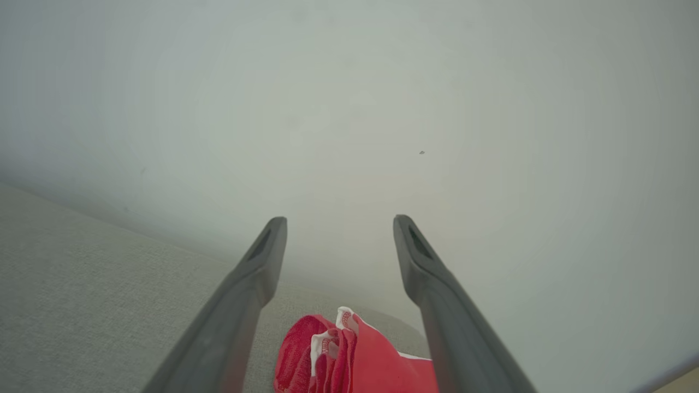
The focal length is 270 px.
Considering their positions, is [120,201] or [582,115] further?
[120,201]

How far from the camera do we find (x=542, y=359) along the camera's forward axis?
550 millimetres

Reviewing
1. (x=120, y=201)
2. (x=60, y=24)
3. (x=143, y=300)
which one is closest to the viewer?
(x=143, y=300)

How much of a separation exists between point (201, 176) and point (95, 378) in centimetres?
30.1

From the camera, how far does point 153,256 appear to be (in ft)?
1.035

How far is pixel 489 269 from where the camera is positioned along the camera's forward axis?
1.521ft

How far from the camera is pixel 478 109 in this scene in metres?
0.353

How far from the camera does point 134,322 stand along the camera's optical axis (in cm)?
24.3

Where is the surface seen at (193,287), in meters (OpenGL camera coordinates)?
(-0.180, -0.081, -0.304)

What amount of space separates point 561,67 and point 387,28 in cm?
21.9

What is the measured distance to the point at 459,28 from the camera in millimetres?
313

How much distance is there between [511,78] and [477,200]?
16.8 centimetres

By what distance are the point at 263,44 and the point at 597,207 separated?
0.533m

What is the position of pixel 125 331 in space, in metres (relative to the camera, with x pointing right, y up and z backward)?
(-0.204, -0.103, -0.235)

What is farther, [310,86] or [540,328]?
[540,328]

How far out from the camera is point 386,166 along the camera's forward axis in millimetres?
397

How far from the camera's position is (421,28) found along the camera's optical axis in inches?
12.50

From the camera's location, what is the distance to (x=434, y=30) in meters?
0.317

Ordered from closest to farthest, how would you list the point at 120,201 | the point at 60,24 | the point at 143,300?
the point at 143,300
the point at 60,24
the point at 120,201

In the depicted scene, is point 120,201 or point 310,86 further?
point 120,201

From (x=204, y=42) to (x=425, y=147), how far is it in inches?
12.74

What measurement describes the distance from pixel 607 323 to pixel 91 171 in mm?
981

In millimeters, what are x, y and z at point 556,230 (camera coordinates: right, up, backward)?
(328, -21, -421)
